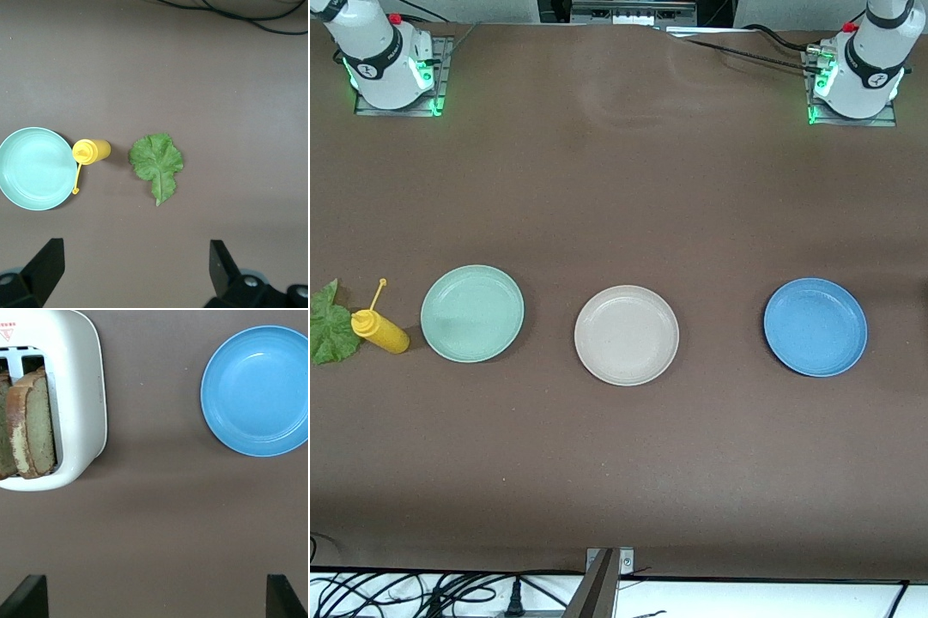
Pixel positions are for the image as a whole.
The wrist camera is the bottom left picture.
What's the horizontal offset of the white rounded plastic toaster near [68, 391] from the tool tip in this view in millimeters?
=> 119 mm left
In the eye-in-hand camera, how far vertically is the white rounded plastic toaster near [68, 391] from the gripper's approach line in millimeters?
=> 97 mm up
Along the approach vector, what's the offset from the TCP to the white rounded plastic toaster near [68, 391] in millimeters?
=> About 269 mm
